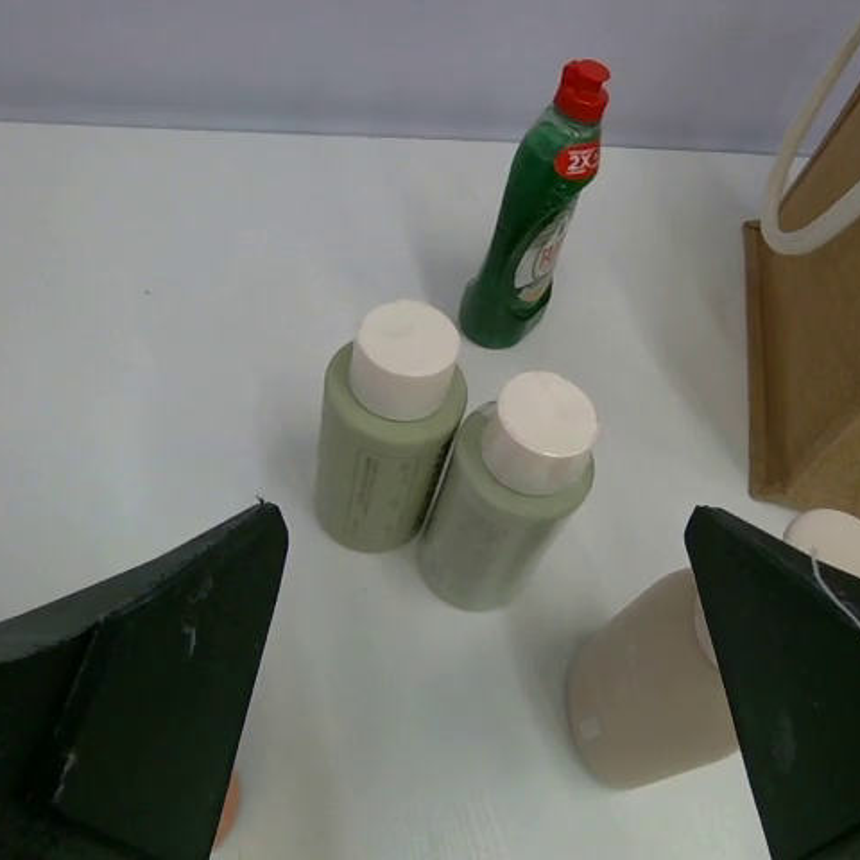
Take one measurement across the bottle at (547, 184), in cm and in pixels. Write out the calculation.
Real span ≈ 20.4 cm
Endpoints: (488, 346), (593, 62)
Span in pixels = √((593 - 488)² + (346 - 62)²) = 303 px
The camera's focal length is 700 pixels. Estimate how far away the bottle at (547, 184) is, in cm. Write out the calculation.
Distance = focal length · real span / span in pixels = 700 · 20.4 / 303 = 47.1 cm
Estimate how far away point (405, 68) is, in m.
0.620
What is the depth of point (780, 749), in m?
0.106
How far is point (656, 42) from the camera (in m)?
0.678
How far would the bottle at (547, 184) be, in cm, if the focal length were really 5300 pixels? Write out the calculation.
Distance = focal length · real span / span in pixels = 5300 · 20.4 / 303 = 356.8 cm
